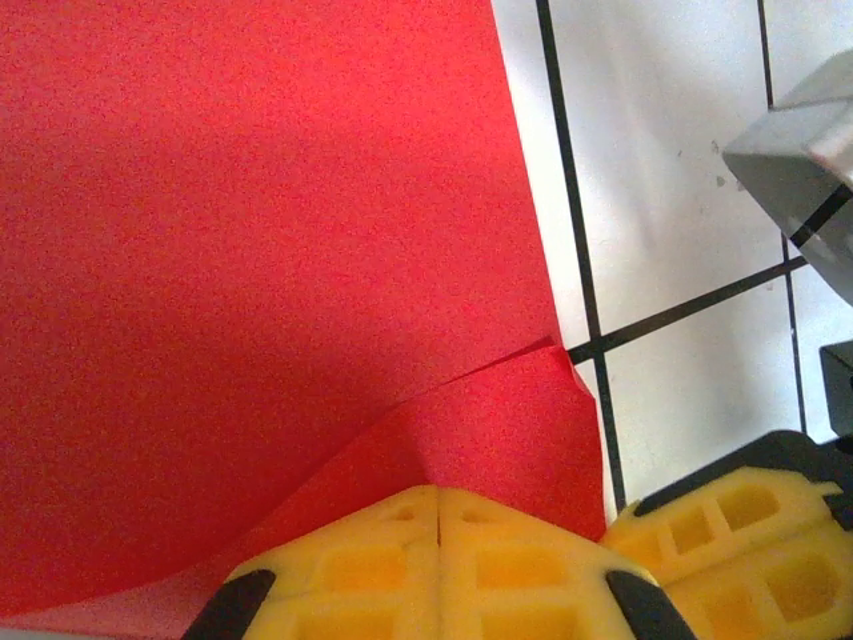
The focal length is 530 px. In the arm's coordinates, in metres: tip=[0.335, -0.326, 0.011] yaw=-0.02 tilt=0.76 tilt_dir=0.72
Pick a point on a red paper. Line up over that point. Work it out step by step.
Red paper: at (508, 432)
Where the gripper would land: (424, 511)
Error right in the image: about 0.020 m
Error up in the image: about 0.012 m
Image right, in the arm's axes = (cos(yaw), sin(yaw)) = (cos(-0.02), sin(-0.02)) = (1.000, -0.020)
Image up, in the arm's axes = (-sin(yaw), cos(yaw)) = (0.020, 1.000)
Move = error right * image right + error up * image up = 0.020 * (1.000, -0.020) + 0.012 * (0.020, 1.000) = (0.020, 0.012) m
Goal = tip + move = (0.335, -0.326) + (0.020, 0.012) = (0.355, -0.314) m
Length of the move = sqrt(0.020^2 + 0.012^2) = 0.023 m
Lined up before the move (within 0.02 m)? 0.023 >= 0.02, so no
